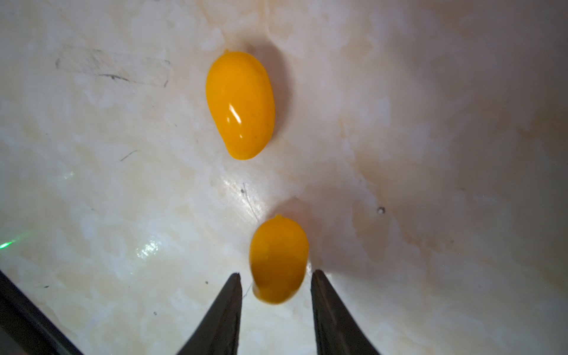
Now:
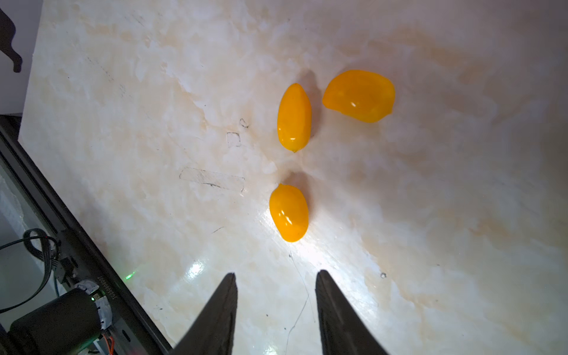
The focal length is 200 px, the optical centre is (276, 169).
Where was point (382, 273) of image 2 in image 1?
[379, 208]
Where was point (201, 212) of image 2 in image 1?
[99, 127]
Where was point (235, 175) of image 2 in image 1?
[152, 56]
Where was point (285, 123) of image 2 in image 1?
out of view
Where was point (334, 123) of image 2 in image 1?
out of view
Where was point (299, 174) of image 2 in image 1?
[261, 50]
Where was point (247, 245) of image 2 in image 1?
[176, 178]
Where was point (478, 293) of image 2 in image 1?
[511, 226]
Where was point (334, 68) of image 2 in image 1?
out of view
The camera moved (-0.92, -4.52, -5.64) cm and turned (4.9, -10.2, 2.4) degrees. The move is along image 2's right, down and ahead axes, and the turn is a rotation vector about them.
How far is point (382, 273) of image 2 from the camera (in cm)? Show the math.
In image 1: (379, 208)
Lens distortion: small
Corrected for the turn = (379, 208) rotated by (-4.9, 10.2, -2.4) degrees = (434, 226)
Parallax in x = 434 − 382 = 52 px
Pixels from centre = 434 − 276 = 158 px
Depth = (focal length × move right − pixels from centre × move ahead) ÷ parallax = (200 × (-0.92) − 158 × (-5.64)) ÷ 52 = (-184 − (-891.12)) ÷ 52 = 707.12 ÷ 52 = 13.6 cm
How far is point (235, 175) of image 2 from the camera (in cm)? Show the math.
In image 1: (152, 56)
Lens distortion: small, but non-square pixels can throw off triangulation
Depth by eye ≈ 16.7 cm
